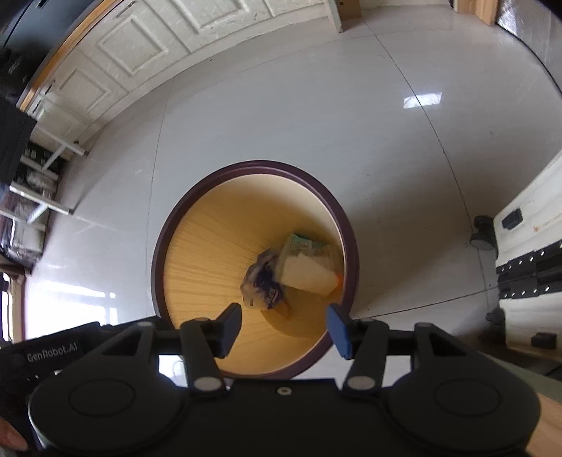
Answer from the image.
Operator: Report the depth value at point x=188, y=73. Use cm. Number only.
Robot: 84
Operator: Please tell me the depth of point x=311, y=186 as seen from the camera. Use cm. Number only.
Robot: 26
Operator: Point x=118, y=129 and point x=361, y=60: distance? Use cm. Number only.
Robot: 104
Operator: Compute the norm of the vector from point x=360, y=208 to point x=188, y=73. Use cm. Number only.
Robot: 89
